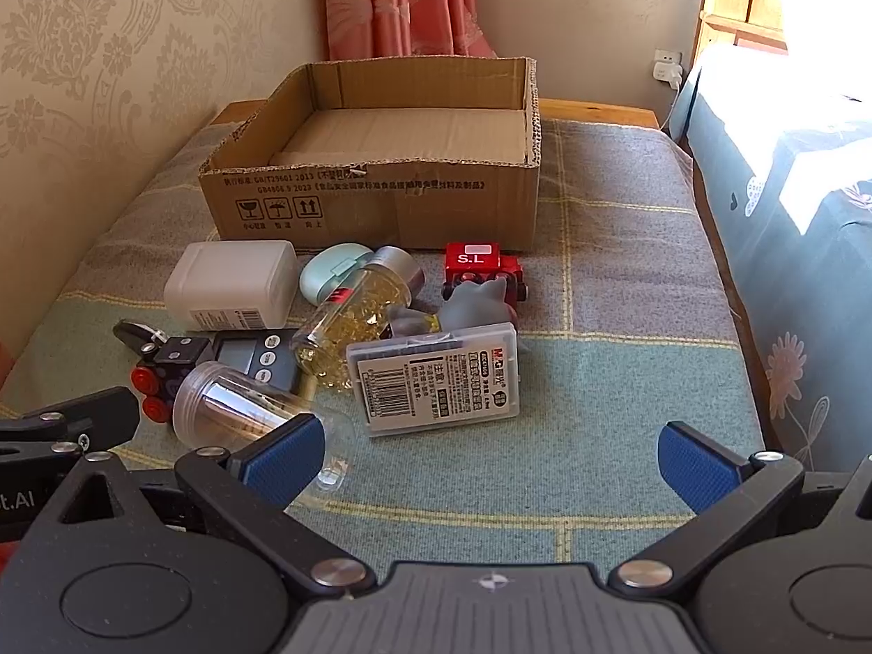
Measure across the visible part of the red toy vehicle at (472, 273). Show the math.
Actual size: about 5.0 cm
Endpoints: (445, 272), (522, 277)
Size in the image = sqrt((522 - 445)^2 + (277 - 272)^2) = 77 px
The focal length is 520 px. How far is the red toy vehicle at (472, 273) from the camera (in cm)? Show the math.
Depth = focal length * actual size / size in the image = 520 * 5.0 / 77 = 33.8 cm
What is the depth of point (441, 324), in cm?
29.1
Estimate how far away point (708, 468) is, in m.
0.103
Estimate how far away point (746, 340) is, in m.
0.909
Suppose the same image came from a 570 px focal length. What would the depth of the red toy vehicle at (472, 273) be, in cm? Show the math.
Depth = focal length * actual size / size in the image = 570 * 5.0 / 77 = 37.0 cm
